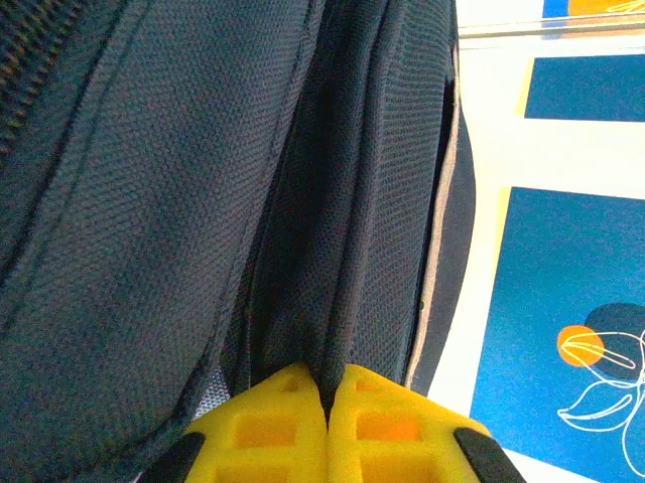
[request] distance from camera to the spot at pixel (572,220)? No need to be exact.
[reply] approx. 23 inches
[request] distance from camera to the spot at pixel (376,54)? No need to be exact.
[reply] approx. 4 inches
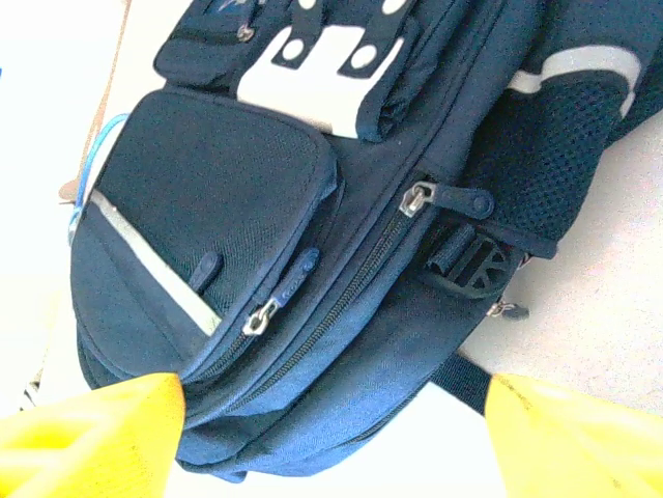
[request] distance from camera to the spot at pixel (117,47)? No need to be exact.
[reply] approx. 27 inches
[request] distance from camera to the spot at pixel (661,217)? No need to be exact.
[reply] approx. 8 inches
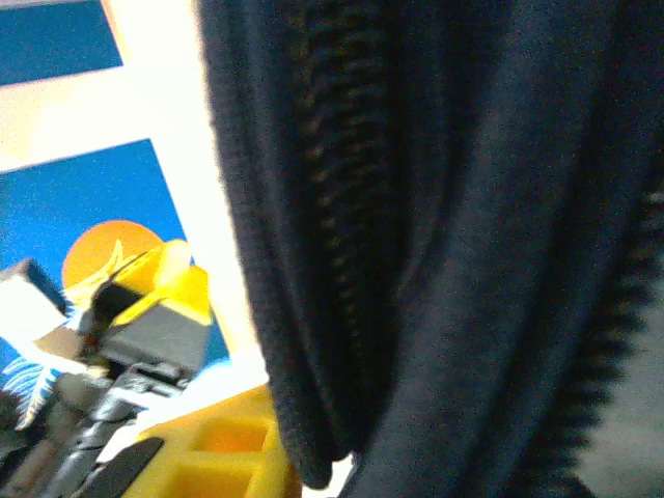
[request] distance from camera to the spot at pixel (174,357)? No need to be exact.
[reply] approx. 10 inches
[request] distance from camera to the spot at pixel (83,443)? No need to be exact.
[reply] approx. 11 inches
